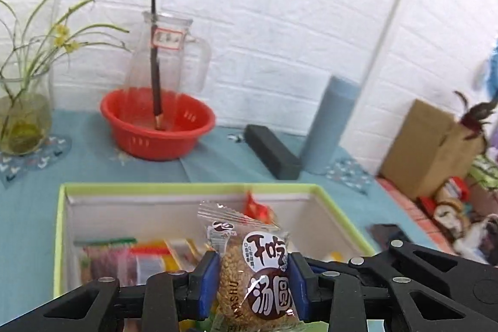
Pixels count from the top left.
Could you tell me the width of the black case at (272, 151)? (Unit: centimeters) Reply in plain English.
To grasp the black case at (272, 151), the gripper must open about 5.6 cm.

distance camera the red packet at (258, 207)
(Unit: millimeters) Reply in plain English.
The estimated depth of the red packet at (258, 207) from the camera is 300 mm.

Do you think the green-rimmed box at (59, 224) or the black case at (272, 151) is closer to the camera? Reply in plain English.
Weighing the green-rimmed box at (59, 224) against the black case at (272, 151) for camera distance, the nearer is the green-rimmed box.

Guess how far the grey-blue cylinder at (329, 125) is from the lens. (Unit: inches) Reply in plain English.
From the lens, the grey-blue cylinder at (329, 125) is about 22.1 in away.

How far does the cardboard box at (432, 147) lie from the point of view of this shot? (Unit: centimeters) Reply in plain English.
From the lens, the cardboard box at (432, 147) is about 78.0 cm away.

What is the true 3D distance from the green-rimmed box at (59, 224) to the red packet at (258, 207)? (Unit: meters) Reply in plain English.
The vector from the green-rimmed box at (59, 224) to the red packet at (258, 207) has a length of 0.177 m.

